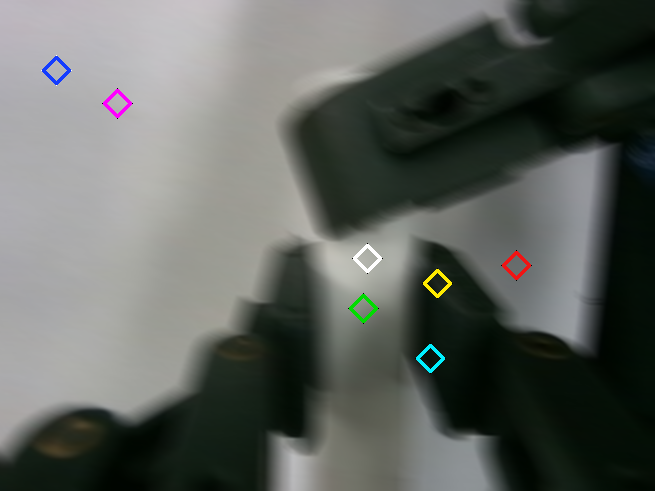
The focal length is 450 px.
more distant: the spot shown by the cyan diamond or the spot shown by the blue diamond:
The spot shown by the blue diamond.
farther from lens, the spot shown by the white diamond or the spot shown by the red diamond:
The spot shown by the red diamond.
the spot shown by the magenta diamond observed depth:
0.162 m.
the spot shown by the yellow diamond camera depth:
0.082 m.
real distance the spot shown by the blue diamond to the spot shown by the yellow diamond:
0.160 m.
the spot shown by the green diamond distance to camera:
0.083 m.
